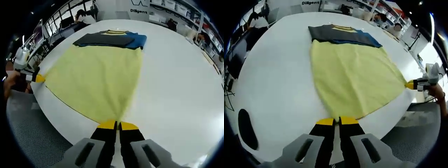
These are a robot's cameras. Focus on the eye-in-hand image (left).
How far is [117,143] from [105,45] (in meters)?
0.300

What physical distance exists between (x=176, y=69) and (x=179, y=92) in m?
0.086

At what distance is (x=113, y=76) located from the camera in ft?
0.552

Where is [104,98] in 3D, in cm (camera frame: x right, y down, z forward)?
(-2.2, 2.1, 14.3)

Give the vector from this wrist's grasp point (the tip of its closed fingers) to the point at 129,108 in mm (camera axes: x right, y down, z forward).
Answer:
(13, -18, 2)

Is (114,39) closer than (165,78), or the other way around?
(165,78)

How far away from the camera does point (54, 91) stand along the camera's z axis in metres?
0.162

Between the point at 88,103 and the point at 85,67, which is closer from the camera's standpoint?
the point at 88,103

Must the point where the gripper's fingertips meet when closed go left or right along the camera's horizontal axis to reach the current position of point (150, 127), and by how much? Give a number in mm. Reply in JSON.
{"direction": "right", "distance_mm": 50}

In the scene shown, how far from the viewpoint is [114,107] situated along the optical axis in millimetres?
132

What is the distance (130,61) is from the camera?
0.190 metres

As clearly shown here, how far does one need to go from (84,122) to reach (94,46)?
27.4cm

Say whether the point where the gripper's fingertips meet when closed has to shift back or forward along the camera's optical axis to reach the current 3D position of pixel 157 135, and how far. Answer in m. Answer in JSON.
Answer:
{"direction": "back", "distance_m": 0.030}

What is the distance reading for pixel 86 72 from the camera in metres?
0.183

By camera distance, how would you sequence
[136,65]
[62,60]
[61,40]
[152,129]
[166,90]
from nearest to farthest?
1. [152,129]
2. [166,90]
3. [136,65]
4. [62,60]
5. [61,40]

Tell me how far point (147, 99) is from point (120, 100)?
5.3 centimetres

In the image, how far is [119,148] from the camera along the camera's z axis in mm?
94

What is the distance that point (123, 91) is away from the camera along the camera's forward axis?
148 mm

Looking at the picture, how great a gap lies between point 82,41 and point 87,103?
0.321 metres

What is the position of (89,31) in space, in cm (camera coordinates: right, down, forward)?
(-21.0, -44.6, 42.6)

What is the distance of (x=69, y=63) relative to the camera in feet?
0.710

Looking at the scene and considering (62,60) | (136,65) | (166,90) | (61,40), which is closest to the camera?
(166,90)

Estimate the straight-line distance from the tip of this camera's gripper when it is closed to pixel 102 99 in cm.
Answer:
5.2

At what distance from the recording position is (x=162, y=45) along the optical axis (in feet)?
0.804

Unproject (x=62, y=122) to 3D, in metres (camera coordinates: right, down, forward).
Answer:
(-0.119, 0.079, 0.120)

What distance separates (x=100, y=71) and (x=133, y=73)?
3.26 inches
